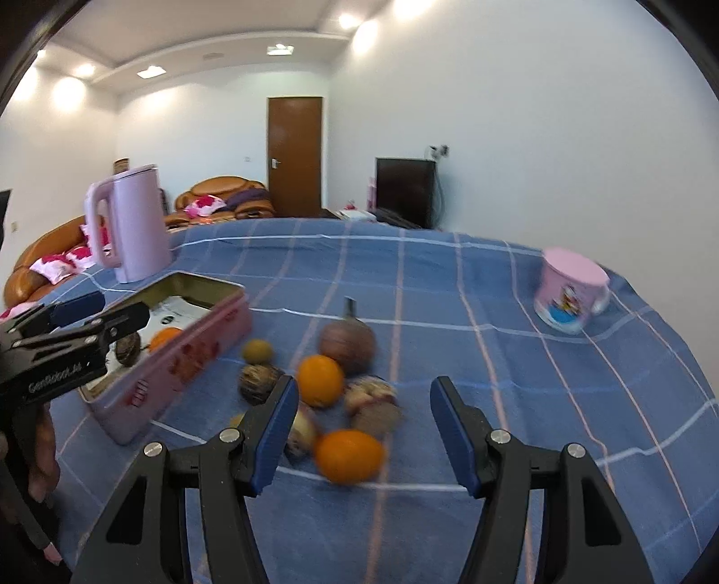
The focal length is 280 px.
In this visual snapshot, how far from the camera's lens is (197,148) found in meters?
3.056

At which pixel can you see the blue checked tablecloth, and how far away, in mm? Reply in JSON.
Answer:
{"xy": [427, 278], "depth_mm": 393}

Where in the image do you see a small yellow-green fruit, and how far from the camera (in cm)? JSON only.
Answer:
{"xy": [258, 350], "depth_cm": 22.5}

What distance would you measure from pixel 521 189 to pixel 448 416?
1.302 m

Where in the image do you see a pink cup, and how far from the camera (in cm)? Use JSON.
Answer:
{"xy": [570, 289], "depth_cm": 26.5}

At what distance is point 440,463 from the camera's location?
0.155 m

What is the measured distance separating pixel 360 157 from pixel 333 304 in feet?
9.434

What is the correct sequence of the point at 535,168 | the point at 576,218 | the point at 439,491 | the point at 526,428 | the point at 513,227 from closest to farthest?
the point at 439,491 < the point at 526,428 < the point at 576,218 < the point at 535,168 < the point at 513,227

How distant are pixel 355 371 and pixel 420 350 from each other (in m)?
0.073

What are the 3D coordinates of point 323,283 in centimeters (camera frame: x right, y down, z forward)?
(-5.5, -3.6, 38.3)

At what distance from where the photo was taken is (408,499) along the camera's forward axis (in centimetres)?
13.4

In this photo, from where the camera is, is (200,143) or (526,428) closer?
(526,428)

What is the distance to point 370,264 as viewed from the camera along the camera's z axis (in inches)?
16.16

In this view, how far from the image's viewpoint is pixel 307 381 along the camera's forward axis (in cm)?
19.0

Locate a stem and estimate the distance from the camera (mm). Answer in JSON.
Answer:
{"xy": [350, 307], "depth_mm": 237}

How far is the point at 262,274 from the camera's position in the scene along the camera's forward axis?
40.6 centimetres

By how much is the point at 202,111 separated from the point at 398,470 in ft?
15.489

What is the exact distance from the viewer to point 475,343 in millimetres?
265

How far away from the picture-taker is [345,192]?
10.836 ft

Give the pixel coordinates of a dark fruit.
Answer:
(126, 351)

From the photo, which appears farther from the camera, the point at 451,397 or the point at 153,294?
the point at 153,294

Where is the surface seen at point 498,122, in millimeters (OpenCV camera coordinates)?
(667, -923, 1010)
